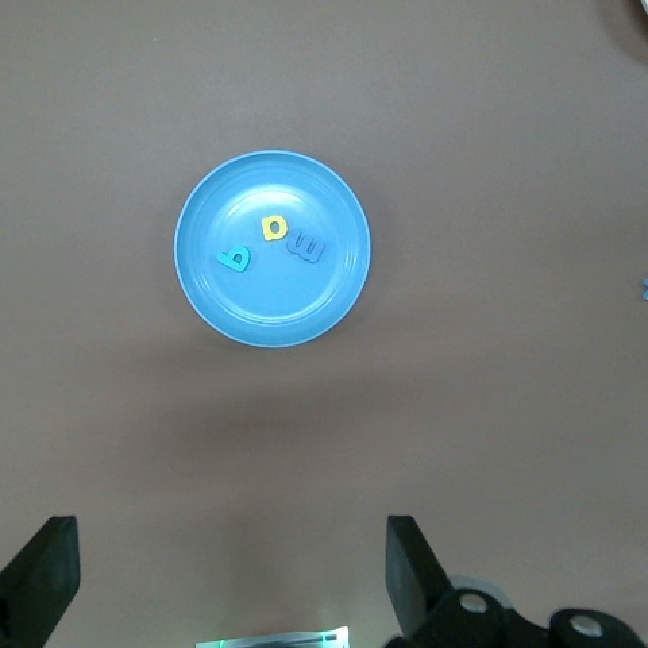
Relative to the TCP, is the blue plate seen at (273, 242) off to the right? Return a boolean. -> true
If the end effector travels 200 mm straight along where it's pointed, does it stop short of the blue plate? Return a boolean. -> true
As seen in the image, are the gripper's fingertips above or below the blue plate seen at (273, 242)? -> below
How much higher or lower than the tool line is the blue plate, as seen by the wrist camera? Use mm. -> up 119 mm
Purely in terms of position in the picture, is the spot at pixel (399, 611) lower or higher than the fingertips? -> lower
